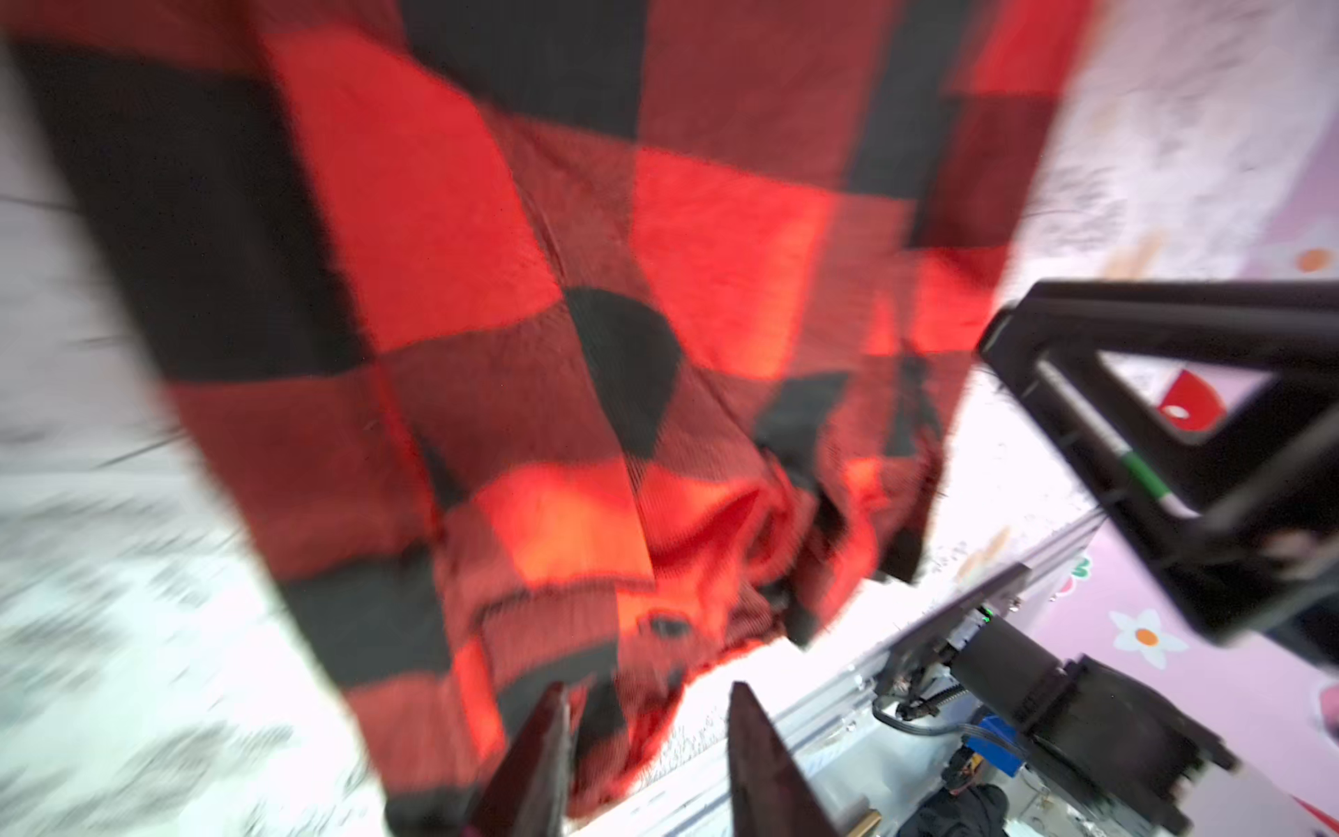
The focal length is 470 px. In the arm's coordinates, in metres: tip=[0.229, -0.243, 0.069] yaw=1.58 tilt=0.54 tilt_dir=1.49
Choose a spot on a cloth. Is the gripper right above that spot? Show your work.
Cloth: pixel (555, 277)
Spot straight below the gripper: (573, 581)
Error right in the image ≈ 0.003 m
Error up in the image ≈ 0.071 m
Image right, in the arm's axes = (cos(yaw), sin(yaw)) = (cos(1.58), sin(1.58)) = (-0.009, 1.000)
Image up, in the arm's axes = (-sin(yaw), cos(yaw)) = (-1.000, -0.009)
Move = error right × image right + error up × image up = 0.003 × (-0.009, 1.000) + 0.071 × (-1.000, -0.009) = (-0.071, 0.002) m
New position = tip + move = (0.229, -0.243) + (-0.071, 0.002) = (0.158, -0.241) m
Distance to move = √((-0.071)² + 0.002²) = 0.071 m
Lined up (within 0.02 m)? 0.071 ≥ 0.02, so no
